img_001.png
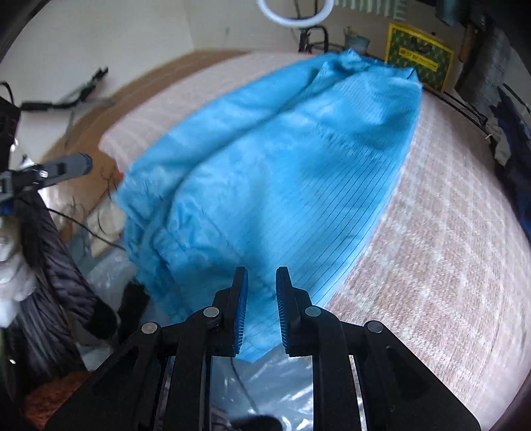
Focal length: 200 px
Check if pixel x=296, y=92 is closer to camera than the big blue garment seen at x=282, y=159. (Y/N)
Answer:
N
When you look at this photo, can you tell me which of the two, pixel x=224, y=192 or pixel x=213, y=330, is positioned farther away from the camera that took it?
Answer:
From the camera's viewpoint, the farther of pixel x=224, y=192 and pixel x=213, y=330 is pixel x=224, y=192.
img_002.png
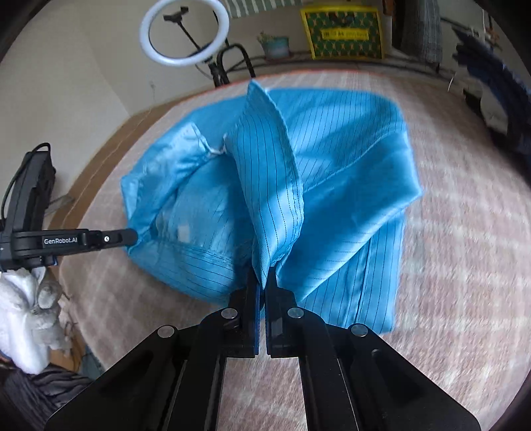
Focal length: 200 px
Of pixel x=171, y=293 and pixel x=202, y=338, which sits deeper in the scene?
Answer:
Measured from the camera, the farther of pixel x=171, y=293 and pixel x=202, y=338 is pixel x=171, y=293.
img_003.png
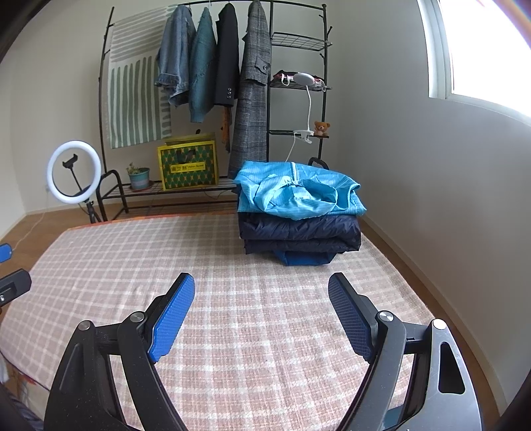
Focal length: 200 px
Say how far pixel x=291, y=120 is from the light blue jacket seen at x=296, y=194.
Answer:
The direct distance between pixel x=291, y=120 and the light blue jacket seen at x=296, y=194 works out to 121.0 cm.
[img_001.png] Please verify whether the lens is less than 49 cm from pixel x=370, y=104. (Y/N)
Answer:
Y
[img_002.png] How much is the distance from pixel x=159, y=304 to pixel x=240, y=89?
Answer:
The distance of pixel x=159, y=304 from pixel x=240, y=89 is about 46.7 cm.
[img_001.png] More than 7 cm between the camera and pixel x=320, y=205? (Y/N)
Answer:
Y
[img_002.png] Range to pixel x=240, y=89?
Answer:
The scene depth at pixel x=240, y=89 is 41.4 cm.
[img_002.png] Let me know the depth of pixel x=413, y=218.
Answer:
From the lens, pixel x=413, y=218 is about 12.7 cm away.
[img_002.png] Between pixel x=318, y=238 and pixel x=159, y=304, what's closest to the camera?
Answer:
Looking at pixel x=318, y=238 and pixel x=159, y=304, the camera sits closer to pixel x=318, y=238.
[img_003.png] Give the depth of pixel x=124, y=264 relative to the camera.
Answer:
The range from the camera to pixel x=124, y=264 is 42.2 cm.
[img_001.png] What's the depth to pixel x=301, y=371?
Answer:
Relative to the camera, pixel x=301, y=371 sits at a depth of 12.6 cm.
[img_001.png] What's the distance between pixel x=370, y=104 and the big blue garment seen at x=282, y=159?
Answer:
The Euclidean distance from pixel x=370, y=104 to the big blue garment seen at x=282, y=159 measures 20.1 cm.
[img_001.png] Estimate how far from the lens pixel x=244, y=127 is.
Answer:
The scene depth at pixel x=244, y=127 is 23.0 cm.
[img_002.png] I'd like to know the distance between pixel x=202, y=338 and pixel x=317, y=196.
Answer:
The distance from pixel x=202, y=338 to pixel x=317, y=196 is 11.9 cm.
